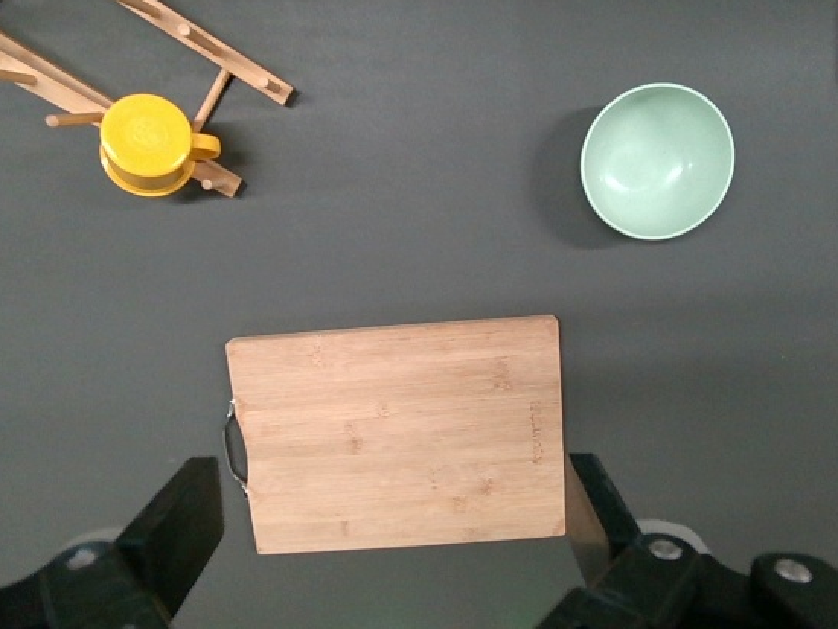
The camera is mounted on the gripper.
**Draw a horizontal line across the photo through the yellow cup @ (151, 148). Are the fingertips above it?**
no

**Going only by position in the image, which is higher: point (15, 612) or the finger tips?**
the finger tips

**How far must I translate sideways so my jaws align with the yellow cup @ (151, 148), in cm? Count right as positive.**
-21.2

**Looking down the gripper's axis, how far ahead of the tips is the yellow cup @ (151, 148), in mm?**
312

